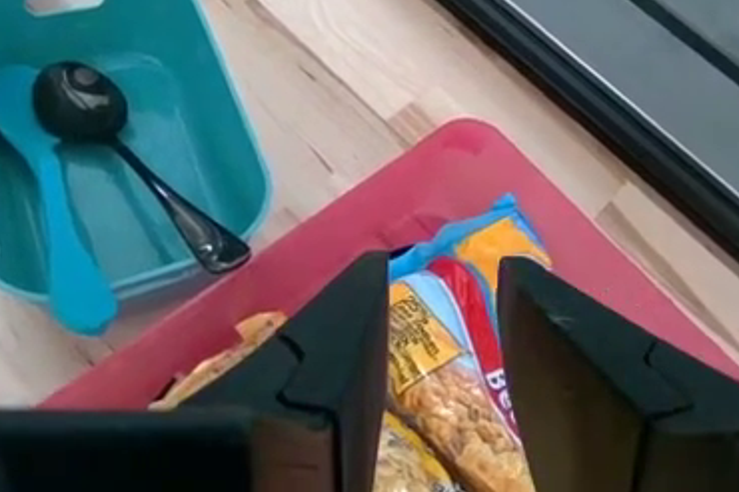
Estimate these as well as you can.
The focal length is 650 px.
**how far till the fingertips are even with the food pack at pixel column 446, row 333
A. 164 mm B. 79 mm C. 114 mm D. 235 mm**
C. 114 mm

